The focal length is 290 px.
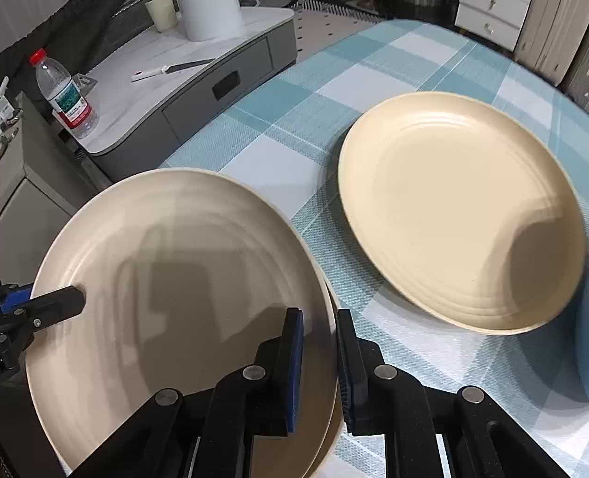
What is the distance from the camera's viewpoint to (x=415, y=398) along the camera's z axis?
6.1cm

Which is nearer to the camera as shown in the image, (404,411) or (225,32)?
(404,411)

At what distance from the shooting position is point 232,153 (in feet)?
0.750

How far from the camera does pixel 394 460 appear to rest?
45 millimetres

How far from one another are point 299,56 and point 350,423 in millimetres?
1291

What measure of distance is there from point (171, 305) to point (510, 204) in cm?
24.7

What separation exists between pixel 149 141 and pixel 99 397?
0.463 metres

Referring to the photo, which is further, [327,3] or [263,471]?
[327,3]

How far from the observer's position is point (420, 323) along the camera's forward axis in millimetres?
153

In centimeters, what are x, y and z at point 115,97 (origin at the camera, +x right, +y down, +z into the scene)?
(-40.8, -31.8, 49.4)

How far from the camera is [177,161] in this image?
0.233 meters

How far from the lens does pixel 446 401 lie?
0.212 feet

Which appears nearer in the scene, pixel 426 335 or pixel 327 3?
pixel 426 335

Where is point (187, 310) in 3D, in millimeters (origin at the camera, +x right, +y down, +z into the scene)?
(-61, 40, 150)

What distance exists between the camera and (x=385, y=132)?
19.9cm

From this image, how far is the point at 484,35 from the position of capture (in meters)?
0.951

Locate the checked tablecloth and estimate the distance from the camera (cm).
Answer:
[284, 121], 23.8 cm

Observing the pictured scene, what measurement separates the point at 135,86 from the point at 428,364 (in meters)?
0.690
